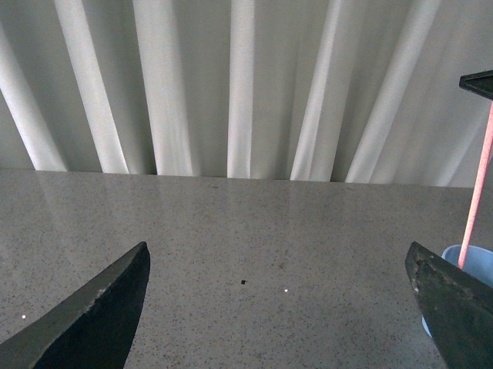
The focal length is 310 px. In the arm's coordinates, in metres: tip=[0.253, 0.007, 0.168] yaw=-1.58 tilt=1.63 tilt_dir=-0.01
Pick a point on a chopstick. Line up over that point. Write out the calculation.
Chopstick: pixel (477, 193)
Going straight down, the gripper lands: below the picture
Offset right in the picture ~ 0.210 m
Offset up in the picture ~ 0.172 m
Picture right, in the arm's axes = (cos(yaw), sin(yaw)) = (cos(-1.58), sin(-1.58)) = (-0.009, -1.000)
Picture up, in the arm's axes = (-sin(yaw), cos(yaw)) = (1.000, -0.009)
Move = offset right * picture right + offset up * picture up = 0.210 * (-0.009, -1.000) + 0.172 * (1.000, -0.009) = (0.170, -0.212) m
Target = tip + move = (0.253, 0.007) + (0.170, -0.212) = (0.423, -0.205) m
Length of the move = sqrt(0.170**2 + (-0.212)**2) = 0.272 m
Lined up to begin with (within 0.02 m)? 0.272 >= 0.02, so no
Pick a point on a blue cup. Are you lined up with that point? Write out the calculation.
Blue cup: pixel (479, 265)
Going straight down, the gripper lands: below the picture
Offset right in the picture ~ 0.261 m
Offset up in the picture ~ 0.188 m
Picture right, in the arm's axes = (cos(yaw), sin(yaw)) = (cos(-1.58), sin(-1.58)) = (-0.009, -1.000)
Picture up, in the arm's axes = (-sin(yaw), cos(yaw)) = (1.000, -0.009)
Move = offset right * picture right + offset up * picture up = 0.261 * (-0.009, -1.000) + 0.188 * (1.000, -0.009) = (0.186, -0.263) m
Target = tip + move = (0.253, 0.007) + (0.186, -0.263) = (0.439, -0.256) m
Length of the move = sqrt(0.186**2 + (-0.263)**2) = 0.322 m
Lined up (within 0.02 m)? 0.322 >= 0.02, so no
